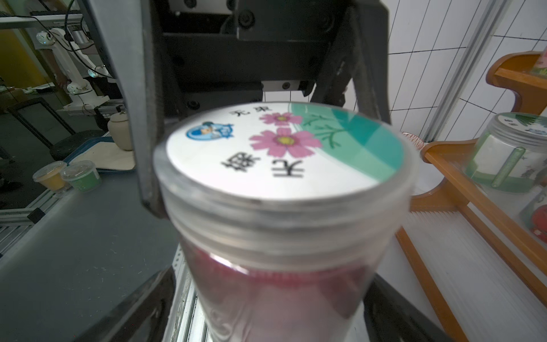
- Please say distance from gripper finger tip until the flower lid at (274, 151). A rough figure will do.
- 0.07 meters.
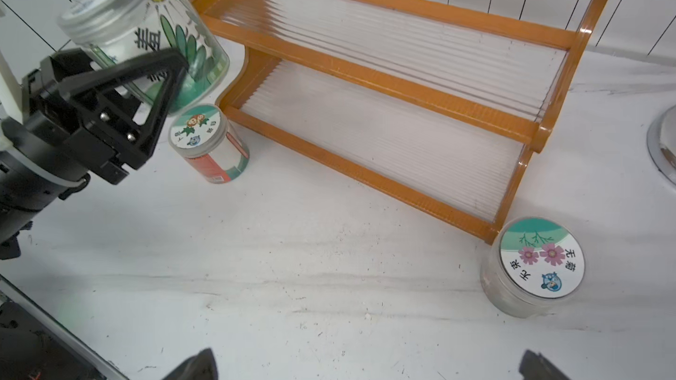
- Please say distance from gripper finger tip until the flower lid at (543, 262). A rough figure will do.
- 0.27 meters.
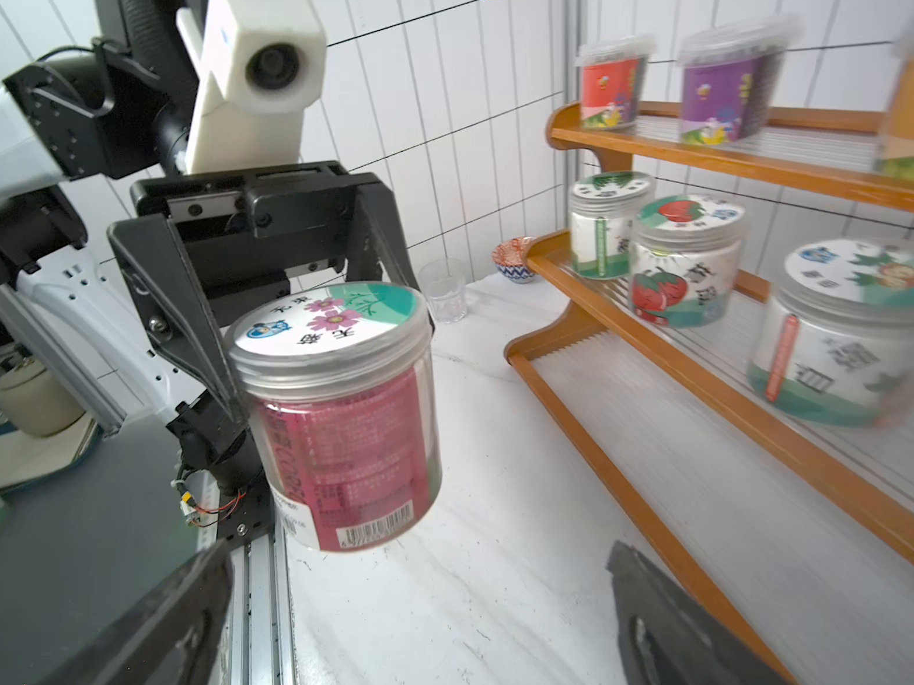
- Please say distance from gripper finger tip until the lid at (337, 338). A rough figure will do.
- 0.07 meters.
